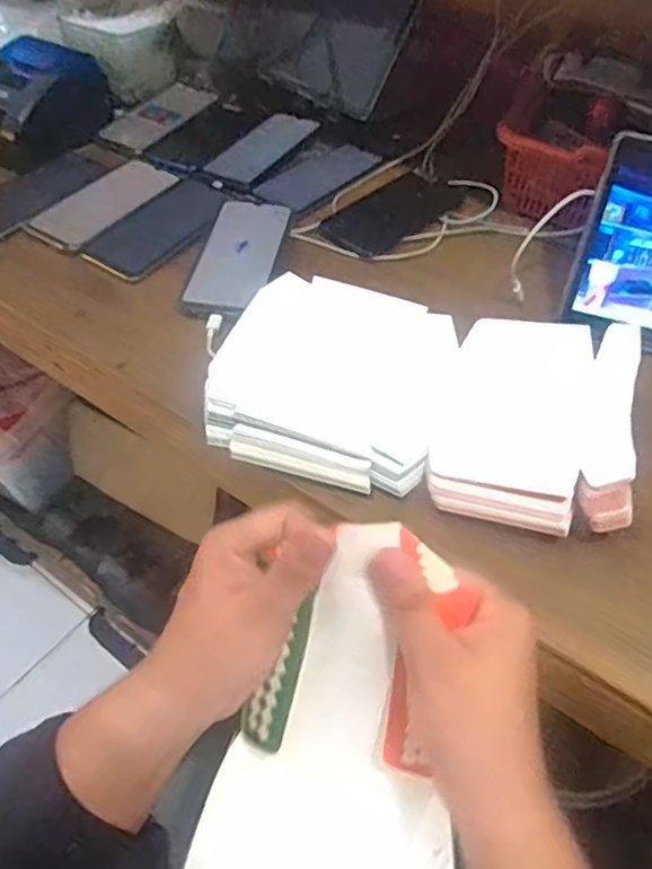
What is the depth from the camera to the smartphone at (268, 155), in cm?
80.3
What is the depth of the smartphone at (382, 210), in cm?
73.2
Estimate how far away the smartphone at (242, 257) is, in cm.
66.6
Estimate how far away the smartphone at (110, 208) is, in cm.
73.4
